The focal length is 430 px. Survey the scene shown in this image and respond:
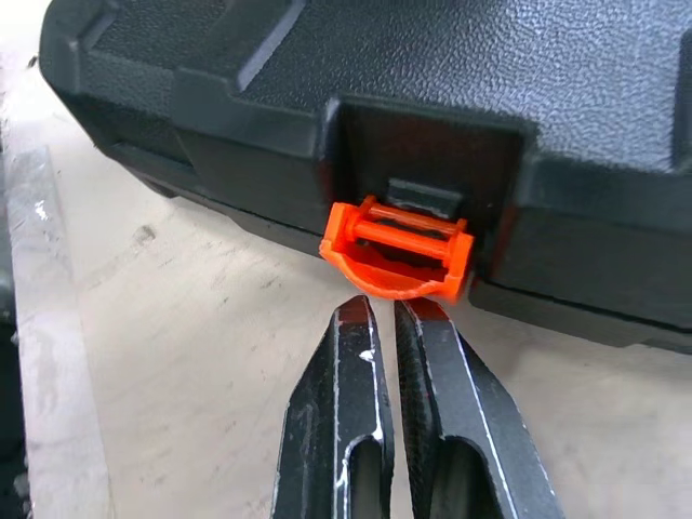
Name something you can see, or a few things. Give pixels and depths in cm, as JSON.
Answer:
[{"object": "orange latch", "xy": [399, 247], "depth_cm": 8.3}]

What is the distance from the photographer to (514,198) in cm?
6.8

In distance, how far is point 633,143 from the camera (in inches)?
2.45

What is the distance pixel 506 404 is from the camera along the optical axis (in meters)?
0.064

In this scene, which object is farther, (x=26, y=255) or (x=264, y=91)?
(x=26, y=255)

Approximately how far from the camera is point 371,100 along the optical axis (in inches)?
2.94

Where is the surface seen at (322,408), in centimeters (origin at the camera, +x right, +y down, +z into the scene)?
(-0.3, 2.2, 6.3)

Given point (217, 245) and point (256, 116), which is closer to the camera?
point (256, 116)

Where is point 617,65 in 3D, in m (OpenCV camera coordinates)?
(0.044, -0.031, 0.067)

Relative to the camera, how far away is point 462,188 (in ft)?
0.268

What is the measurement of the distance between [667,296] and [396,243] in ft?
0.160

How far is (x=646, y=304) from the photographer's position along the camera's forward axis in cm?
7.9

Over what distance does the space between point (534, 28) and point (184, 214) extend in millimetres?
123

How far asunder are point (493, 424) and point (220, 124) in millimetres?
73

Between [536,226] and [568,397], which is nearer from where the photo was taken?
[536,226]

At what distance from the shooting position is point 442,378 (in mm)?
65

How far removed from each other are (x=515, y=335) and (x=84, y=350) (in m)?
0.132

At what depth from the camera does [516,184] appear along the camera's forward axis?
0.067 meters
